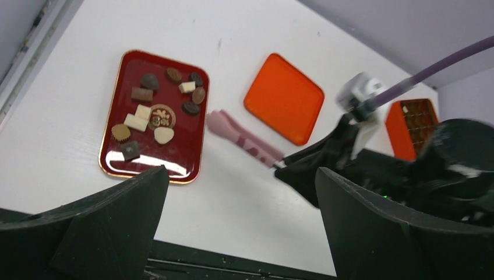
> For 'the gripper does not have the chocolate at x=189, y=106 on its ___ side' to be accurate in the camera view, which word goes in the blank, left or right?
right
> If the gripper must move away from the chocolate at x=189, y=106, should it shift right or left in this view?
right
